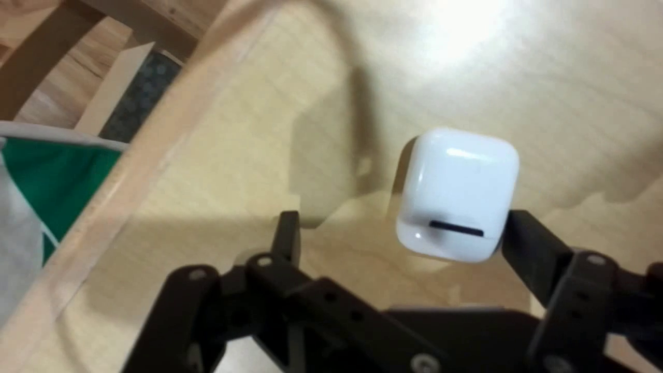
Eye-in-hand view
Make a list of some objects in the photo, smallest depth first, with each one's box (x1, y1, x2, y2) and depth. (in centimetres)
white earbud case: [396, 128, 519, 262], 14.7 cm
green and white fabric: [0, 122, 126, 327], 25.8 cm
wooden chair: [0, 0, 197, 135], 39.2 cm

